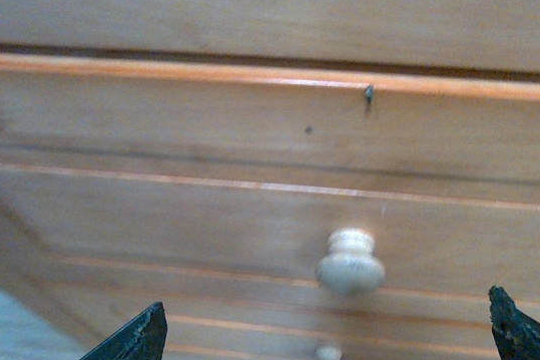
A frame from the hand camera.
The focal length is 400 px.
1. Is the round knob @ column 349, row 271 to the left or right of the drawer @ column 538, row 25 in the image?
Left
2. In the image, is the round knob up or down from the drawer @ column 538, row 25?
Down
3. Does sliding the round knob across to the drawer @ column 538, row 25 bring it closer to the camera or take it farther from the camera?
Closer
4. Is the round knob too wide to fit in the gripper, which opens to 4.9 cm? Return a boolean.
False
